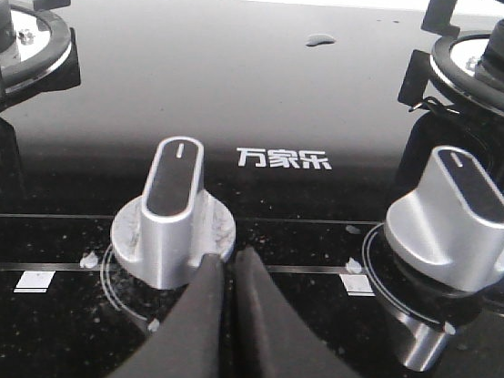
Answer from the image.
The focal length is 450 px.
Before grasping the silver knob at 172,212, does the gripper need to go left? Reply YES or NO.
YES

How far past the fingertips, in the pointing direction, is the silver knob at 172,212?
Along the tool axis, the silver knob at 172,212 sits beyond the tool tip by 2.6 centimetres.

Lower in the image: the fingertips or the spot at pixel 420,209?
In the image, the fingertips appear lower than the spot at pixel 420,209.

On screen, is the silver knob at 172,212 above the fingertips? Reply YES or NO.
YES.

